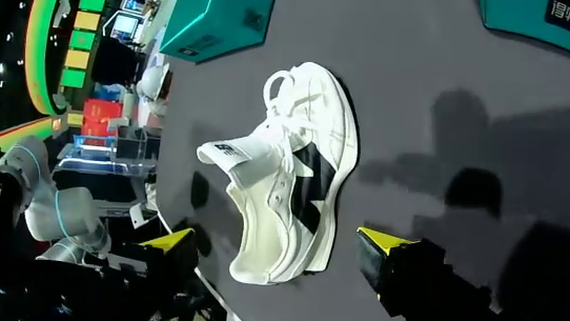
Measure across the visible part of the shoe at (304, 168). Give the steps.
Actual size ≈ 16.1 cm
Edge pixels: (226, 191), (358, 154)
Size in pixels = sqrt((358 - 226)^2 + (191 - 154)^2) = 137 px
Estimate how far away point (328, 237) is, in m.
0.272
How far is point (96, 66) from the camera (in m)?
4.215
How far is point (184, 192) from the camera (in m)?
0.655
